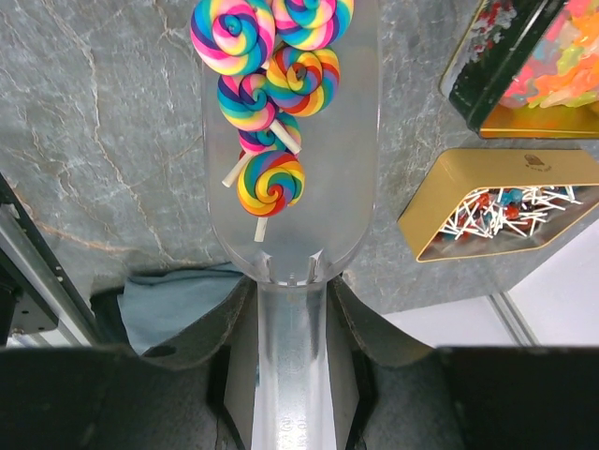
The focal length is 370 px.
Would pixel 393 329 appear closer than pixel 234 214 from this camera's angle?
Yes

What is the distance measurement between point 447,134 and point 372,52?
0.227m

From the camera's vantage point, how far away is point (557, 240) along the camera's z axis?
569 millimetres

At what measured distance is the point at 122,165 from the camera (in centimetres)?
25.9

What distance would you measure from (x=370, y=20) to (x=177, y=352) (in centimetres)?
11.0

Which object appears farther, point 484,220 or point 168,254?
point 484,220

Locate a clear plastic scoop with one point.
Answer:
[328, 187]

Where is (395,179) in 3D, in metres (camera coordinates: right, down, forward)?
(0.093, -0.044, 0.349)

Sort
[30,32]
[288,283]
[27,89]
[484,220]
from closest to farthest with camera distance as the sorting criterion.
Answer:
[288,283], [30,32], [27,89], [484,220]

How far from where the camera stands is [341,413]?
0.080m

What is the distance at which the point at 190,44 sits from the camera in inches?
8.08

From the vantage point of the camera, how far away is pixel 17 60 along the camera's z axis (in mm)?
190

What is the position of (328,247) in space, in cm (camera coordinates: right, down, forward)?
(1.0, 0.8, 12.8)

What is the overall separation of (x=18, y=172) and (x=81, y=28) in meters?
0.115

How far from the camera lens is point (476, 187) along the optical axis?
0.303 metres

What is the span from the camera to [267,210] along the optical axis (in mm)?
118

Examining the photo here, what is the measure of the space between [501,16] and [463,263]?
403mm

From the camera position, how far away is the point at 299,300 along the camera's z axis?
126 millimetres
